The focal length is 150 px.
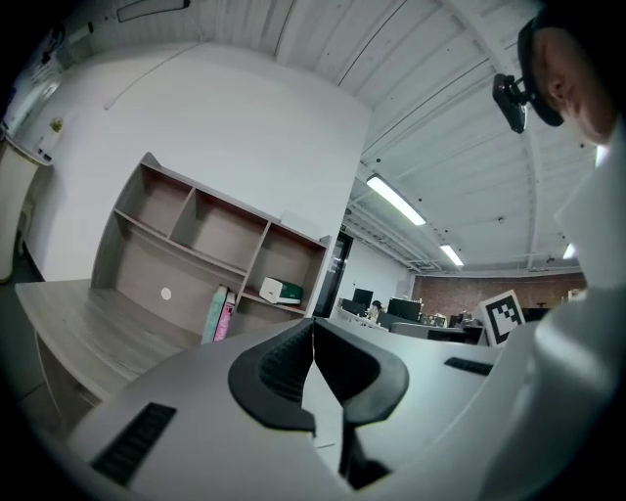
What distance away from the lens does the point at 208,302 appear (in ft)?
1.664

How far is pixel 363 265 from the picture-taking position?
13.109 feet

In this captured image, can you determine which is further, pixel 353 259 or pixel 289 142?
pixel 353 259

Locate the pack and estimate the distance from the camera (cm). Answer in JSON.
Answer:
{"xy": [279, 290], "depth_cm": 47.4}

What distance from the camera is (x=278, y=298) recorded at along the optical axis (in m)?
0.468

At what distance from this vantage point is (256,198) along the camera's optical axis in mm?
631

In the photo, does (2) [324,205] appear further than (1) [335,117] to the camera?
No

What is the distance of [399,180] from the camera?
1924 mm

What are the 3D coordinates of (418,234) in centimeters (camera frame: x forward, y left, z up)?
(293.9, -239.0, 33.9)

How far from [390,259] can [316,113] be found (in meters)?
4.541

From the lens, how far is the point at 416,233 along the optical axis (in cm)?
295.3

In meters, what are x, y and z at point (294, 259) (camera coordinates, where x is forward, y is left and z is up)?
(0.672, 0.082, -0.049)

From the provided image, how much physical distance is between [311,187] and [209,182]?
0.495 meters

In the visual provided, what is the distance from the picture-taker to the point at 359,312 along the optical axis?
9.247ft

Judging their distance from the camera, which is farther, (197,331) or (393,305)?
(393,305)

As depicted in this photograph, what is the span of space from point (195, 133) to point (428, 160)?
231.6cm

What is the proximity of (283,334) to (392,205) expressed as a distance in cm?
296.0

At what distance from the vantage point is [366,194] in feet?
7.431
